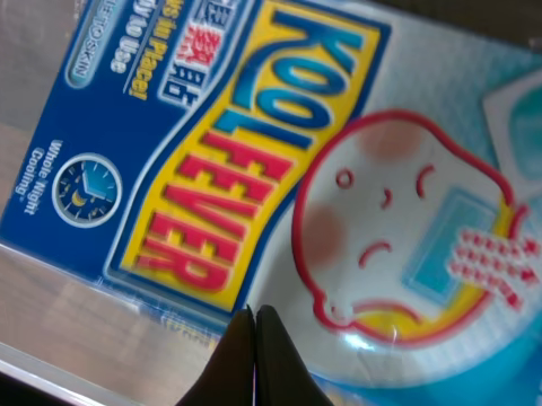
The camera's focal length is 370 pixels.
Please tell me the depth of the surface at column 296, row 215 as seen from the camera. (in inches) The surface at column 296, row 215 sits about 4.0 inches away.
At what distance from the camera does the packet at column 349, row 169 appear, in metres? The depth is 0.102 metres.
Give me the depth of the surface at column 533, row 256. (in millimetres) The depth is 99 millimetres.
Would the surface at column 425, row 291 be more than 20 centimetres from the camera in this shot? No
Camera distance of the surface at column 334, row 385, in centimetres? Roughly 10.0 centimetres.
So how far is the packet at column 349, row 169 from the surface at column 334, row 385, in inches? About 2.3 inches.
